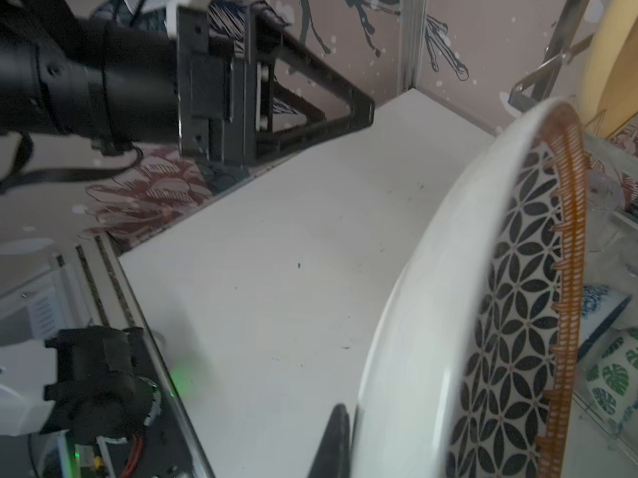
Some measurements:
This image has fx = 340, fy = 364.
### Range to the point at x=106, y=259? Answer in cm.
Around 61.8cm.

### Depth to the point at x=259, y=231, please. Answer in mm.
610mm.

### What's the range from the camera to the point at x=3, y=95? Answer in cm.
I'd estimate 17.2cm.

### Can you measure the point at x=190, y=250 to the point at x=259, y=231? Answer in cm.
Just about 11.6cm.

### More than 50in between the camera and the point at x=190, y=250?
Nope

